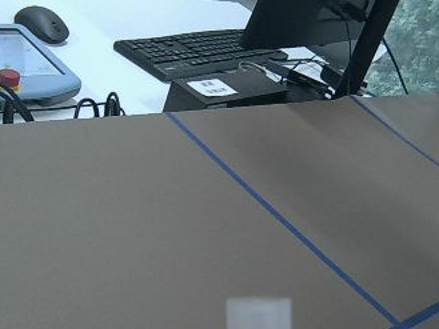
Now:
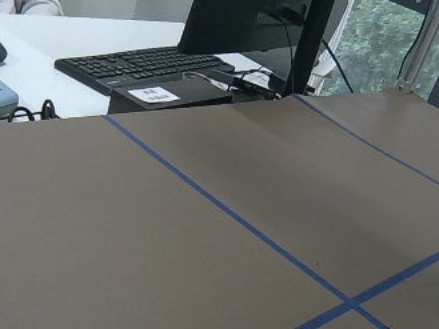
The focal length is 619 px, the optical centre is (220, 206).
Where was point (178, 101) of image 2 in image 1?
[235, 96]
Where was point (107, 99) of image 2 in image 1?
[165, 87]
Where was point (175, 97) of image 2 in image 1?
[232, 91]
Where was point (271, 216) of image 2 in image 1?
[325, 229]
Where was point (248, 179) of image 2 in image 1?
[304, 188]
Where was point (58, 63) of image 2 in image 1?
[117, 45]
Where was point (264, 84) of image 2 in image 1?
[317, 76]
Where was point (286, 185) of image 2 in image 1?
[340, 196]
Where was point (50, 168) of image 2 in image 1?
[117, 169]
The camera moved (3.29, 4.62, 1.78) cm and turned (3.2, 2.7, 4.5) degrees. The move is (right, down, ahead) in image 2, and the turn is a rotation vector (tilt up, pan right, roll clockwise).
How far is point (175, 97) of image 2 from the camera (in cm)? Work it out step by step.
Same point in image 1: (232, 91)
Lens distortion: small
With the camera's turn undone = (232, 91) rotated by (-3.2, -2.7, -4.5) degrees = (195, 127)
Parallax in y = 127 - 97 = 30 px
Pixels from centre = 127 - 206 = -79 px
Depth = (focal length * move down - pixels from centre * move ahead) / parallax = (619 * 4.62 - (-79) * 1.78) / 30 = (2859.78 - (-140.62)) / 30 = 3000.4 / 30 = 100.0 cm
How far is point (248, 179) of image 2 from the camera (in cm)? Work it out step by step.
Same point in image 1: (304, 188)
Lens distortion: small
With the camera's turn undone = (304, 188) rotated by (-3.2, -2.7, -4.5) degrees = (274, 217)
Parallax in y = 217 - 179 = 38 px
Pixels from centre = 217 - 206 = 11 px
Depth = (focal length * move down - pixels from centre * move ahead) / parallax = (619 * 4.62 - 11 * 1.78) / 38 = (2859.78 - 19.58) / 38 = 2840.2 / 38 = 74.7 cm
